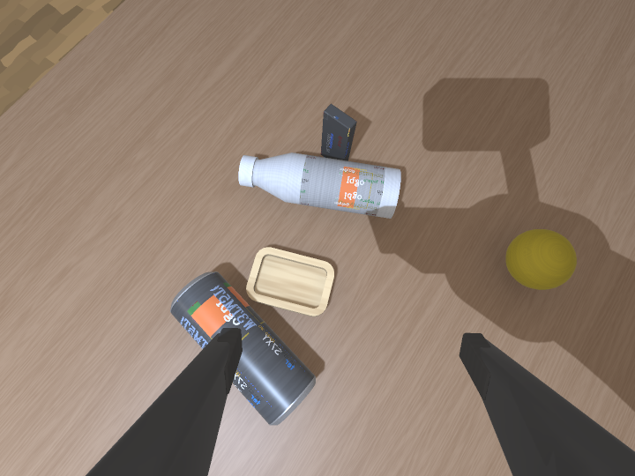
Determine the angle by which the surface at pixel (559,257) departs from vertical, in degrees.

81

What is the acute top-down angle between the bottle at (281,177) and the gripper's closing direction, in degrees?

8

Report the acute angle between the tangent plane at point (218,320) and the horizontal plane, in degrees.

4

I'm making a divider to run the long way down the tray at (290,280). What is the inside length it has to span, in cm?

6.4

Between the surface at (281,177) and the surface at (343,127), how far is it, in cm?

7.2

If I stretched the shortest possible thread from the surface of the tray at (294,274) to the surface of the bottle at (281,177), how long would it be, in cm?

4.7

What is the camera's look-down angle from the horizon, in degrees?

75

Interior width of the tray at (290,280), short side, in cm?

3.9

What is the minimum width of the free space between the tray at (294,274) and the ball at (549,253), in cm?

16.3

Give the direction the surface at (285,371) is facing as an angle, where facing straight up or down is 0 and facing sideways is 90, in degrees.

30

